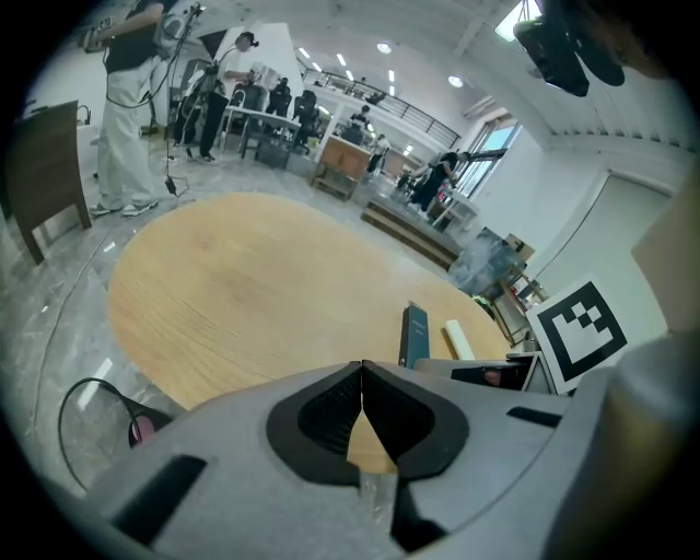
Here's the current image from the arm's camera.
further back: point 303,311 or point 389,302: Point 389,302.
distance from camera to point 371,233: 72.8 inches.
point 275,296 depth value: 8.1 inches.
point 349,203 range from camera: 90.4 inches.
depth reading for point 337,300: 10.0 inches.
depth at point 325,299: 9.6 inches.
